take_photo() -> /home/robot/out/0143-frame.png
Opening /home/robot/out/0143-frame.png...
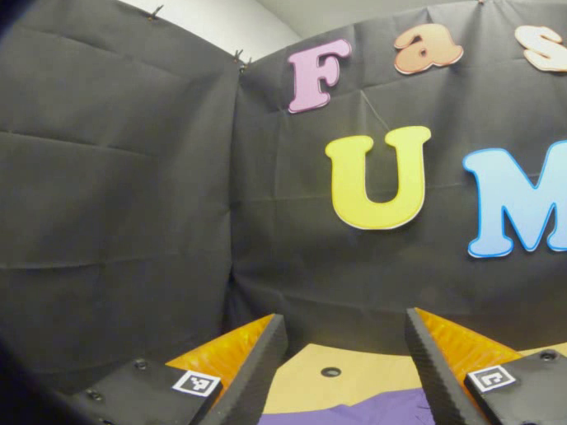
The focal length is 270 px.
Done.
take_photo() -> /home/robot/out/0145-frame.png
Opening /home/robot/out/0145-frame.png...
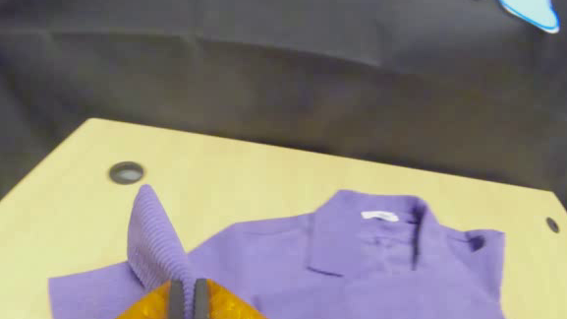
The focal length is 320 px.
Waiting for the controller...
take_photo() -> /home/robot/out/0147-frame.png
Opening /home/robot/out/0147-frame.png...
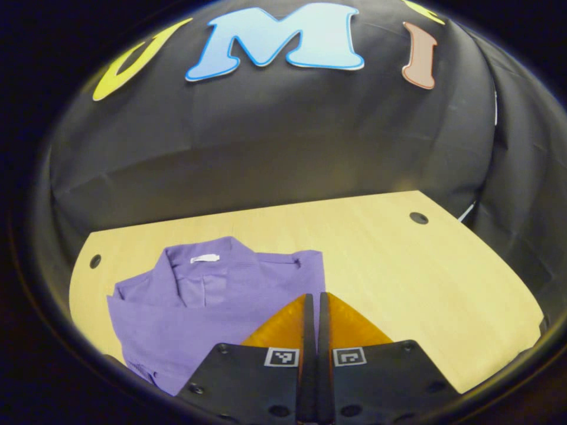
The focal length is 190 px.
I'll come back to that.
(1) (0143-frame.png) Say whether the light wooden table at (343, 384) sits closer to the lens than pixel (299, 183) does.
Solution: Yes.
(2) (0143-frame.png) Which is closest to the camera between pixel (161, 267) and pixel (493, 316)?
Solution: Pixel (493, 316).
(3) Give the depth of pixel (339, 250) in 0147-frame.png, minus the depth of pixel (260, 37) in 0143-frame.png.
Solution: -2.009 metres.
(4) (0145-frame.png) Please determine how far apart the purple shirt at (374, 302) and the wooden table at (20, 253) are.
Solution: 0.398 metres.
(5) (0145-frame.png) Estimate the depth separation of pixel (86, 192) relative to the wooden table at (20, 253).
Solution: 0.122 metres.
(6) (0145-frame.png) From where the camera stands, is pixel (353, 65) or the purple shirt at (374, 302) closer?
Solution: The purple shirt at (374, 302).
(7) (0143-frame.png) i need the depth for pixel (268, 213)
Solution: 1.125 metres.
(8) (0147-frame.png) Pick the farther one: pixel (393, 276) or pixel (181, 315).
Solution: Pixel (393, 276).
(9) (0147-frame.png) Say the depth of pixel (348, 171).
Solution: 0.414 metres.
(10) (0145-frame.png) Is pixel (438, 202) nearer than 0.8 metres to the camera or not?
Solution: Yes.
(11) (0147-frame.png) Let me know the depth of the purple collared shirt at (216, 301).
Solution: 0.231 metres.
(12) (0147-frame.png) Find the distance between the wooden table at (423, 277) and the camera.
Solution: 0.227 metres.
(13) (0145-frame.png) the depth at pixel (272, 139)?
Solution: 0.587 metres.
